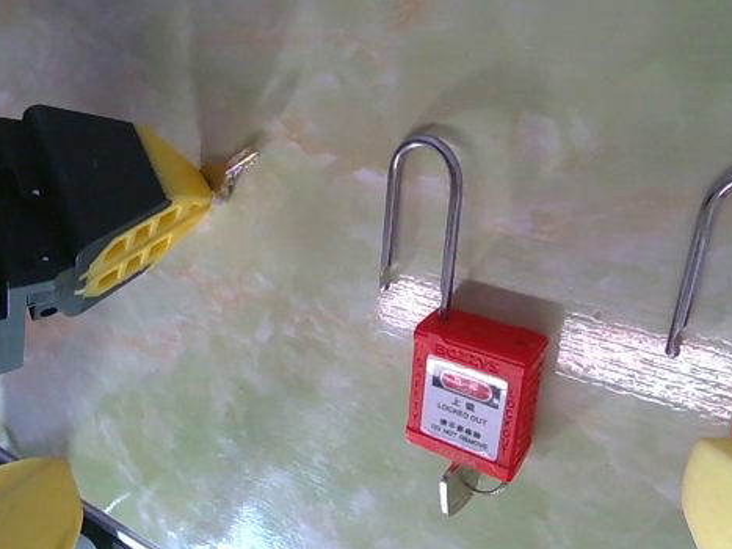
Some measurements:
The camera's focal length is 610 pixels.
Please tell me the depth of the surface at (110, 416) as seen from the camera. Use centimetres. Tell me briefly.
In this image, the depth of the surface at (110, 416) is roughly 37 centimetres.

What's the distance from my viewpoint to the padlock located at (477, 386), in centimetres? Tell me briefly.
From where the picture was taken, the padlock located at (477, 386) is about 19 centimetres away.

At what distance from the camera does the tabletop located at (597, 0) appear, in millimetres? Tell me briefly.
The tabletop located at (597, 0) appears at a camera distance of 155 millimetres.

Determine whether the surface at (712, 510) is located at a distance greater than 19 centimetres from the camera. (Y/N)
N

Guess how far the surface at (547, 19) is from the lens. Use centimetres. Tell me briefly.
Seen from the camera, the surface at (547, 19) lies at a depth of 16 centimetres.

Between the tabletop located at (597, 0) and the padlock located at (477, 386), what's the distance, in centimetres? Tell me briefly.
distance from the tabletop located at (597, 0) to the padlock located at (477, 386) is roughly 12 centimetres

